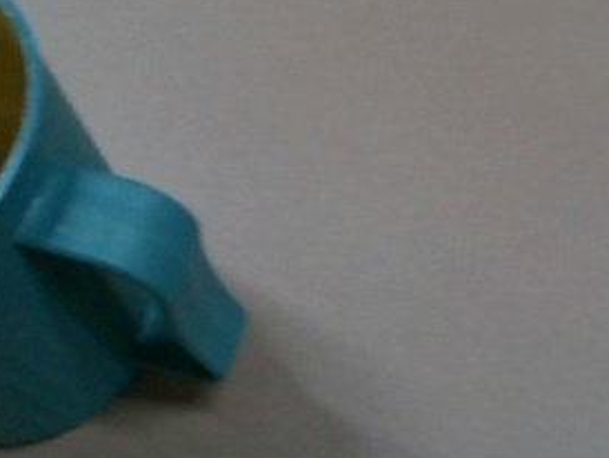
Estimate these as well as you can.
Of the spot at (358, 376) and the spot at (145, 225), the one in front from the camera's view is the spot at (145, 225).
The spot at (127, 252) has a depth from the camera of 149 millimetres.
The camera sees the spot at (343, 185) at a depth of 254 millimetres.
